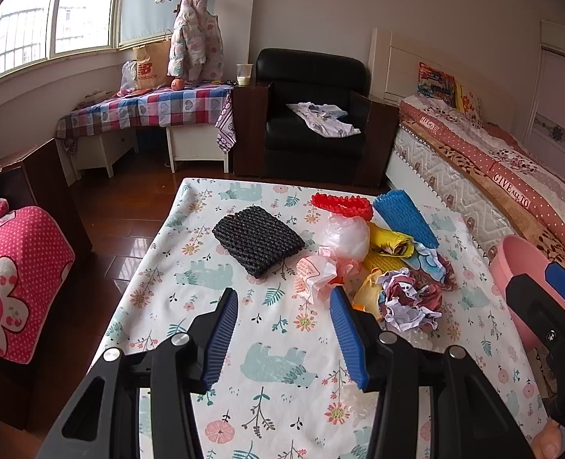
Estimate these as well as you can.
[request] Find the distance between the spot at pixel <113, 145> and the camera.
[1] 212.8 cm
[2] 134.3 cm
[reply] [2]
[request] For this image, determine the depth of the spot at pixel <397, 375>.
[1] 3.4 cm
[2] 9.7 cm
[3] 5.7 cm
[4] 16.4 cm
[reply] [3]
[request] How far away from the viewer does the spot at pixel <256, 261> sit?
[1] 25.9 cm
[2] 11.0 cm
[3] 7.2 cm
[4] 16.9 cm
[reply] [1]
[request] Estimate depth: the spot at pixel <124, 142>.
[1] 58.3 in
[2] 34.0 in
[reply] [1]
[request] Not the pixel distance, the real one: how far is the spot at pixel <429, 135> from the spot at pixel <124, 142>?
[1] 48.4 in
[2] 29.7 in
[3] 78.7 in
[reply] [3]
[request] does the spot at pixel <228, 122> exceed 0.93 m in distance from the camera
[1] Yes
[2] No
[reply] [1]
